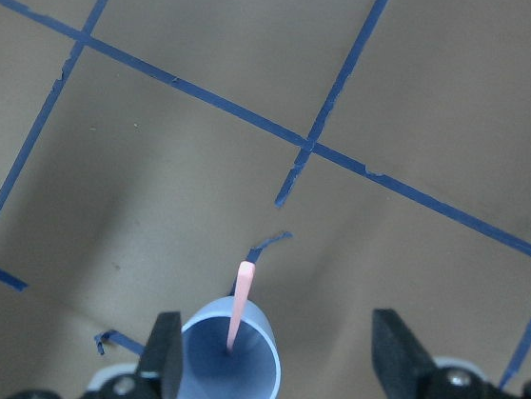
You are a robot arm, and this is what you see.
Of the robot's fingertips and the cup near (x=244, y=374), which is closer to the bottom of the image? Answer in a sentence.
The cup near (x=244, y=374) is closer to the bottom edge than the robot's fingertips.

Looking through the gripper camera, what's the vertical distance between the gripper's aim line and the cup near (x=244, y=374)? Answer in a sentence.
Aligning the fingers with the cup near (x=244, y=374), as seen in the wrist camera, takes a vertical move of 13.1 centimeters down.

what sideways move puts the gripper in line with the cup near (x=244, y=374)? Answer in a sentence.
The off-center distance of the cup near (x=244, y=374) from the gripper centerline is 1.1 centimeters left.

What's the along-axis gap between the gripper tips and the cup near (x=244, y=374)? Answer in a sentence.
The forward offset of the cup near (x=244, y=374) from the gripper's fingertips along the tool axis is 18.9 centimeters.

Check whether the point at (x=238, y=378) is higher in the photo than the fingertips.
No.

